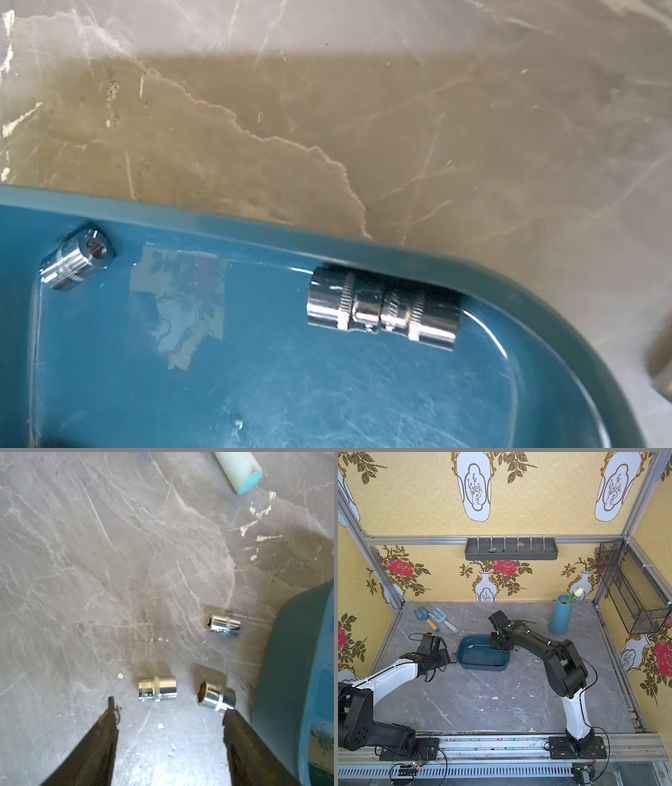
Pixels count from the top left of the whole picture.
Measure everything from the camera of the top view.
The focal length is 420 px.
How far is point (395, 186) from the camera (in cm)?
15.3
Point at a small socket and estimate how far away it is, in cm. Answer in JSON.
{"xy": [76, 266], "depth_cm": 17.7}
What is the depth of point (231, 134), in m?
0.170
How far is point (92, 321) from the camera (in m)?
0.192
